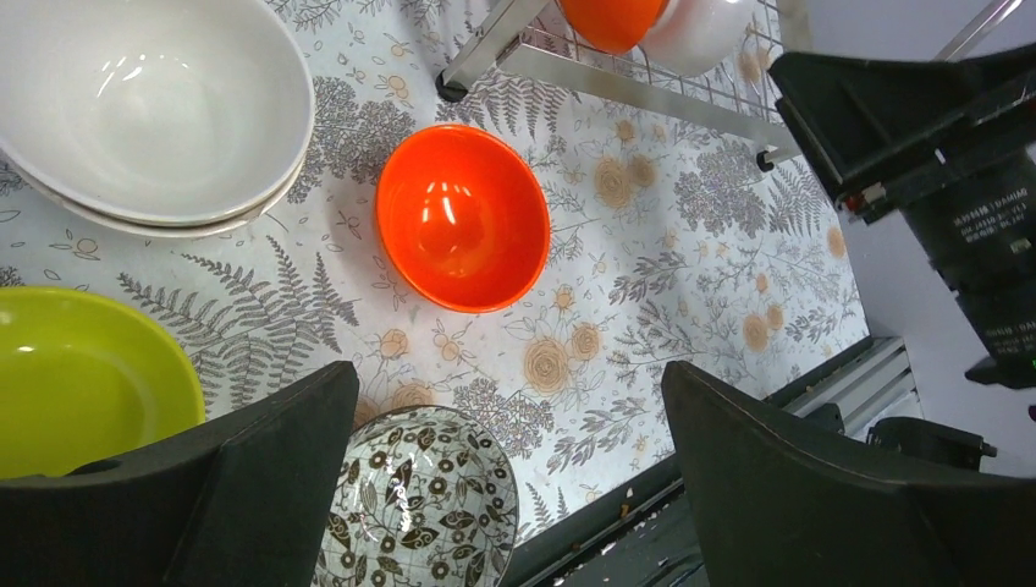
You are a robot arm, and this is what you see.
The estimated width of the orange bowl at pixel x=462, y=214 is 10.9 cm.
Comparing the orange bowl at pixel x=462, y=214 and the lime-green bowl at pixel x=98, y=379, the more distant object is the orange bowl.
